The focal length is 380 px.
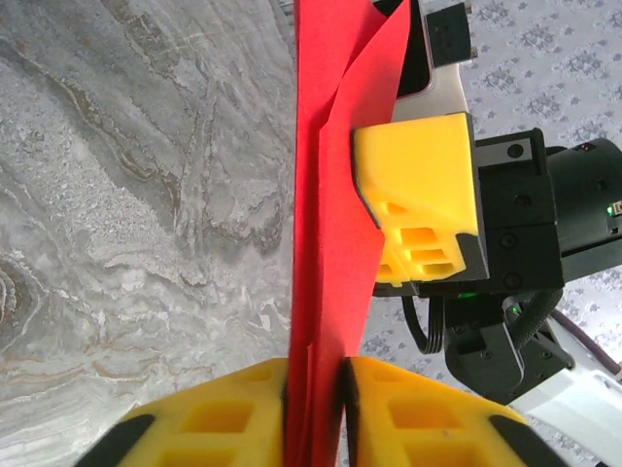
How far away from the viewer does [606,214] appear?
7.64 inches

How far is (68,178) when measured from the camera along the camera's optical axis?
0.744 ft

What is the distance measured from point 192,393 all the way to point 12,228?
183mm

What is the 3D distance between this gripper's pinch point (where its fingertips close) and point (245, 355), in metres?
0.35

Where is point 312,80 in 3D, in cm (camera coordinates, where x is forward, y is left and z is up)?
(7.8, 0.1, 3.2)

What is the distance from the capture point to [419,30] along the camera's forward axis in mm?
160

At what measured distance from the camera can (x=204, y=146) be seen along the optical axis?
0.38 metres

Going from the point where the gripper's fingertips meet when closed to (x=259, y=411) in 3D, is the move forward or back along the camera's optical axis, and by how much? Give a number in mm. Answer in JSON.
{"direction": "back", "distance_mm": 27}

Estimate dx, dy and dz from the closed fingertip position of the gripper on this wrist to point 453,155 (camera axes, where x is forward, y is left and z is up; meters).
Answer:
(0.002, -0.033, 0.055)

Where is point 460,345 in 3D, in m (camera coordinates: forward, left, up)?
(0.229, -0.087, -0.067)

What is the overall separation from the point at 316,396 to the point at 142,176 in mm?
263

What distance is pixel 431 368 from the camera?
2.237ft

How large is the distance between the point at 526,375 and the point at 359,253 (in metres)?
0.21

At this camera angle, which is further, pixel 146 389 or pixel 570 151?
pixel 146 389

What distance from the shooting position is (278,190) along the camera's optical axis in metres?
0.57

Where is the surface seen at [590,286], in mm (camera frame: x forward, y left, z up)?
(569, -414, -79)

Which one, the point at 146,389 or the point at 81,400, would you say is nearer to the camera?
the point at 81,400

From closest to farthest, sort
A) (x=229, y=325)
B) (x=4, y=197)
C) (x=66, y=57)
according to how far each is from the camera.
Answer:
1. (x=4, y=197)
2. (x=66, y=57)
3. (x=229, y=325)

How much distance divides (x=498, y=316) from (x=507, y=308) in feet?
0.07

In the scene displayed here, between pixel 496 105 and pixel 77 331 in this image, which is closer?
pixel 77 331

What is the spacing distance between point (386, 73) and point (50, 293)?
0.21 m

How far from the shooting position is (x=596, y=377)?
251mm

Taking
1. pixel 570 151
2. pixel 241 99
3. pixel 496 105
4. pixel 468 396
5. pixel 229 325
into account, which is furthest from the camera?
pixel 496 105

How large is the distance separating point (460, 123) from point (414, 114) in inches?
2.81

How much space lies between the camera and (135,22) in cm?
29.7

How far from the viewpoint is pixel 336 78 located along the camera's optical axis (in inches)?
3.31

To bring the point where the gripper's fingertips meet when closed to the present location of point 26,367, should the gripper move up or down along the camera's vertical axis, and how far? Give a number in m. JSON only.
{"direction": "down", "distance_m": 0.033}
